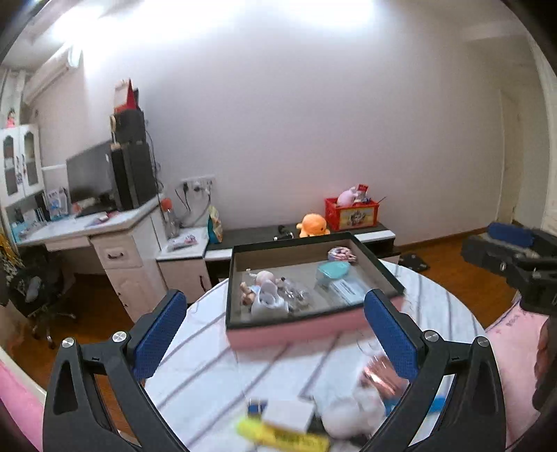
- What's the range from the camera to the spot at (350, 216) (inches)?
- Roughly 51.3 in.
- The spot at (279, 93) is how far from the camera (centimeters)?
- Maybe 116.8 cm.
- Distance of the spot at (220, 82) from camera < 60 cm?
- No
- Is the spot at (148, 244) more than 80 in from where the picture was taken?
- No
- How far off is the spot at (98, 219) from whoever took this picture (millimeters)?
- It's about 936 mm away.
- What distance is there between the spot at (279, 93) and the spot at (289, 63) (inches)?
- It's about 9.6 in.
